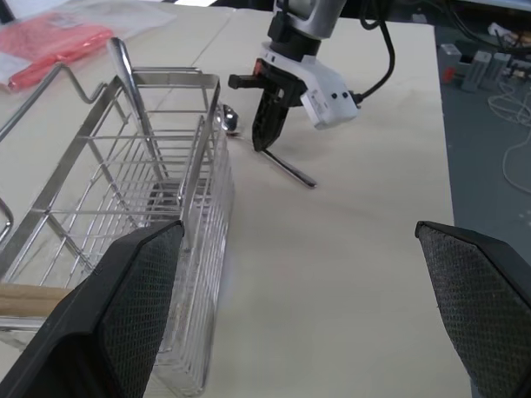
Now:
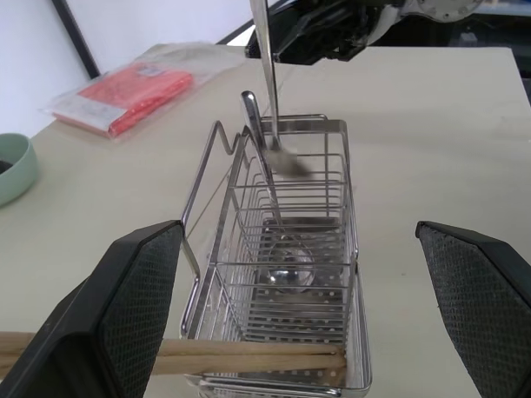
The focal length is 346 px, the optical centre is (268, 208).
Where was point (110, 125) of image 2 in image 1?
[11, 78]
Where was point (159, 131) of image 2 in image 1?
[69, 88]
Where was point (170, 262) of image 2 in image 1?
on the gripper
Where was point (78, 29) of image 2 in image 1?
out of view
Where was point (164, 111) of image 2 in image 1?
[78, 67]
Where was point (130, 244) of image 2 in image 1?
on the gripper
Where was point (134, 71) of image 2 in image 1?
[47, 21]
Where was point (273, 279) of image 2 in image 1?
hidden
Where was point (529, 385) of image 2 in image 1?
on the gripper
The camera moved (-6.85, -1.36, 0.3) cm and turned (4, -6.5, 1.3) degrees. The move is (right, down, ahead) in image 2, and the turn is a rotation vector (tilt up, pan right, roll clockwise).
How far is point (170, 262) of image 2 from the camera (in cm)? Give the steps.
Same point in image 1: it moves with the camera, so can't triangulate
Depth ≈ 9.1 cm
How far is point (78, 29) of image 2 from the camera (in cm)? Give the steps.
Same point in image 1: out of view, so can't triangulate
Depth ≈ 85.8 cm
